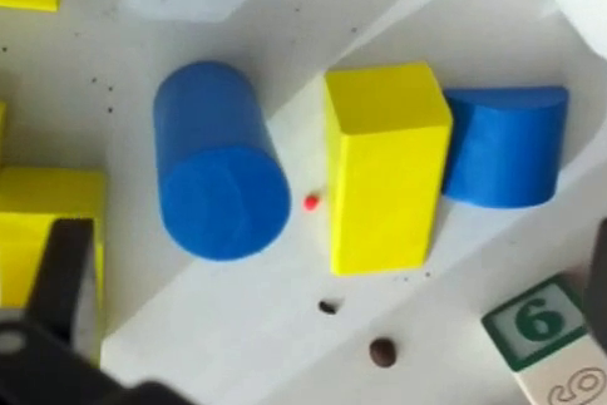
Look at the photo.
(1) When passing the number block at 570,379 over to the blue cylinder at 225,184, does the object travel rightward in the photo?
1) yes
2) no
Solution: 2) no
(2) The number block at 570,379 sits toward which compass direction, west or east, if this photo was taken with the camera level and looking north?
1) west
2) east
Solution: 2) east
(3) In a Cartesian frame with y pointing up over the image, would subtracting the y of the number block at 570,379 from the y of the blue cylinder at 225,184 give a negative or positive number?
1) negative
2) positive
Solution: 2) positive
